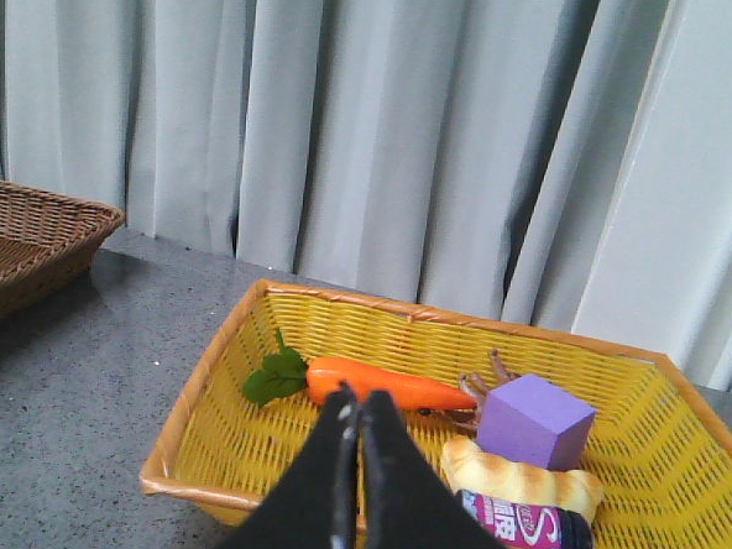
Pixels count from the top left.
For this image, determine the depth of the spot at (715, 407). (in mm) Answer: 644 mm
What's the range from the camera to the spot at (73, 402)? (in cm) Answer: 47.4 cm
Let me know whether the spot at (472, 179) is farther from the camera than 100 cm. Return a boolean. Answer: false
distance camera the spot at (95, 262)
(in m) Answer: 0.697 m
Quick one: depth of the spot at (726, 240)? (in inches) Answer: 24.7 in
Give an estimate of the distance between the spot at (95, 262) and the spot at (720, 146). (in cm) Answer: 67.5 cm
